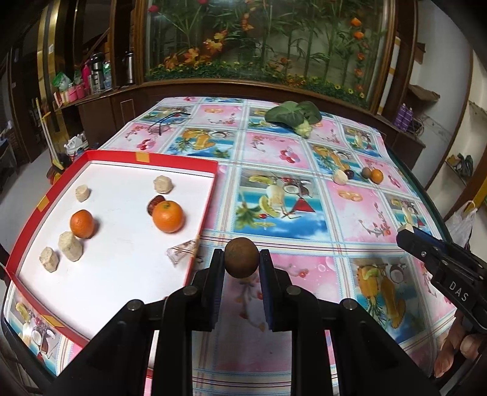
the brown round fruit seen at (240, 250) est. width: 2 centimeters.
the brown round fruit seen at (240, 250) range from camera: 11 centimeters.
